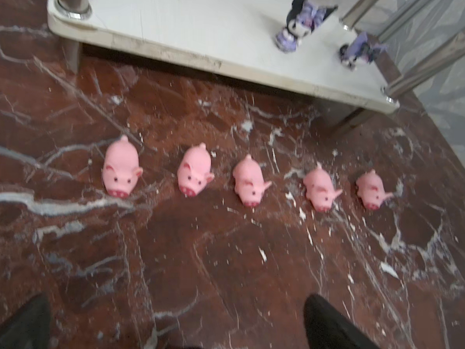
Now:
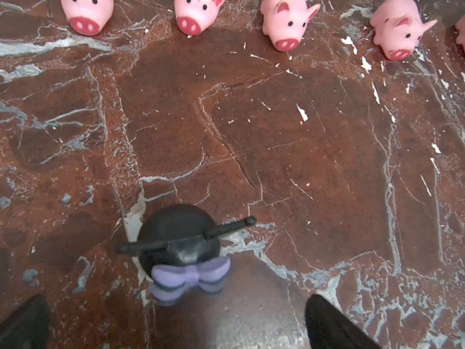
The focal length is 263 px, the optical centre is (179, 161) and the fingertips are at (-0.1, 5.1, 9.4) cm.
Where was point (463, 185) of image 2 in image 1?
[369, 307]
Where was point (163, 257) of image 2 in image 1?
out of view
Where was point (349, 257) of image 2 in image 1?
out of view
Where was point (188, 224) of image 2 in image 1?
out of view
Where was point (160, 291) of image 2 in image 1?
out of view
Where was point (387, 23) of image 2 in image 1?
[313, 187]
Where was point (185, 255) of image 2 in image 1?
out of view
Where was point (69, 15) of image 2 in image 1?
[109, 187]
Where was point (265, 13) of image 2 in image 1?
[236, 179]
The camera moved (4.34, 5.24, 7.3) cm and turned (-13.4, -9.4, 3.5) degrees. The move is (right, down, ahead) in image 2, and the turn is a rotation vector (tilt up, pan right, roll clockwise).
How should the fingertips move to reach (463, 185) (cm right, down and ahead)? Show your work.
Match in image 1: (369, 307)
Lens distortion: small, but non-square pixels can throw off triangulation
Depth by eye: about 20.3 cm
Right of the camera = (x - centre x) * depth / focal length = (463 - 179) * 20.3 / 263 = 21.9 cm
Down from the camera = (y - centre y) * depth / focal length = (185 - 161) * 20.3 / 263 = 1.9 cm
From the fingertips = (right, down, depth) - fingertips = (21.9, 1.9, 20.3) - (-0.1, 5.1, 9.4) = (22.0, -3.2, 10.9) cm
Between the fingers? no
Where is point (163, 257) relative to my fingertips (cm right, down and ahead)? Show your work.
Match in image 1: out of view, so can't triangulate
Depth by eye: about 10.1 cm
Right of the camera: about -0.6 cm
Down from the camera: about 3.5 cm
From the fingertips = (right, down, depth) - fingertips = (-0.6, 3.5, 10.1) - (-0.1, 5.1, 9.4) = (-0.5, -1.6, 0.7) cm
Between the fingers? maybe
